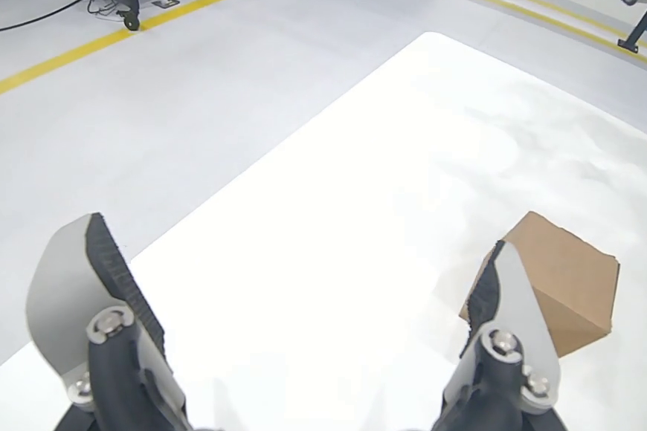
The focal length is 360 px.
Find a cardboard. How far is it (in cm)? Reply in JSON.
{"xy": [573, 278], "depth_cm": 27.1}
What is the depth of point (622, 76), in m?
2.059
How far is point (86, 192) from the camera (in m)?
1.115
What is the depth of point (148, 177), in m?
1.188
